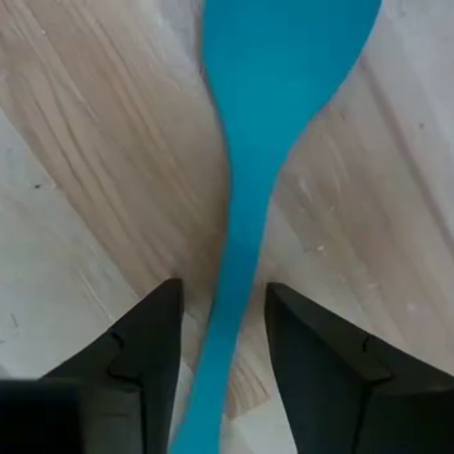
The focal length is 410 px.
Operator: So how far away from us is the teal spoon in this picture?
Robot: 8.8 centimetres
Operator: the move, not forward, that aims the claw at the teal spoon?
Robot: 1.0 centimetres to the right, 6.2 centimetres up
